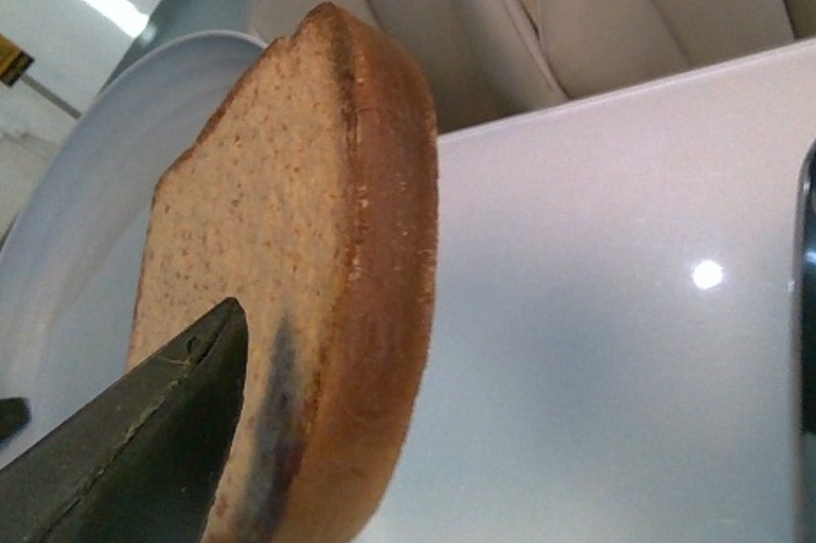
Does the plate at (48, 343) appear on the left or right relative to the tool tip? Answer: Left
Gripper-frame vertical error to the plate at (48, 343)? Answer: Down: 12.9 cm
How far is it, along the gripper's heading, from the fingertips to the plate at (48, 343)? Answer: 12.9 cm
